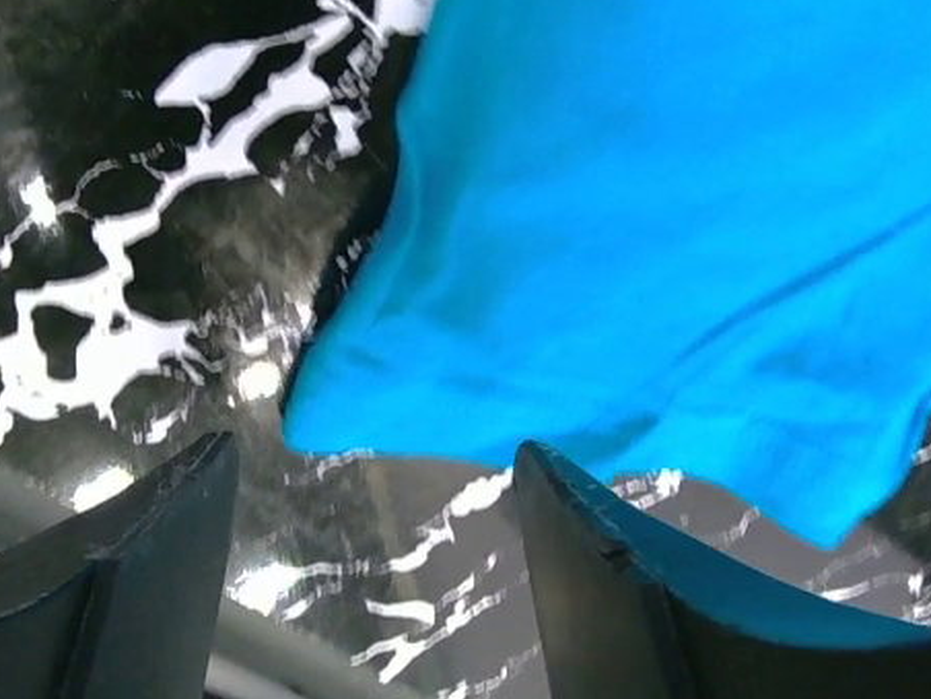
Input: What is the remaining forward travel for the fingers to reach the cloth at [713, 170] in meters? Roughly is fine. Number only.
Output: 0.04
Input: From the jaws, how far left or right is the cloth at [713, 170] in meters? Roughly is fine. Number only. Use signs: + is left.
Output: -0.06
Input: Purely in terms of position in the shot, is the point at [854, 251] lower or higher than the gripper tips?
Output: higher
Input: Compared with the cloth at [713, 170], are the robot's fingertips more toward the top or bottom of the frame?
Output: bottom
